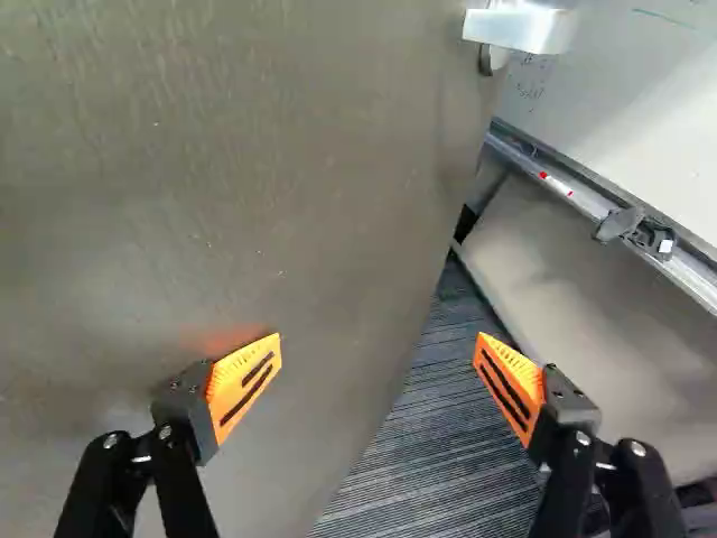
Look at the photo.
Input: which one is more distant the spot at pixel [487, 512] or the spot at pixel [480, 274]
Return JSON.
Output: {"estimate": "spot at pixel [480, 274]"}
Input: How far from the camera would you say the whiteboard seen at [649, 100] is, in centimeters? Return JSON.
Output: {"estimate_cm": 54.1}
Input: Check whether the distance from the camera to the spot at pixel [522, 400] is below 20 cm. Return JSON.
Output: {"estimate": true}
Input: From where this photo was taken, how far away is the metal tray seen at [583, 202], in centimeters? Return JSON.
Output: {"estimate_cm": 67.1}
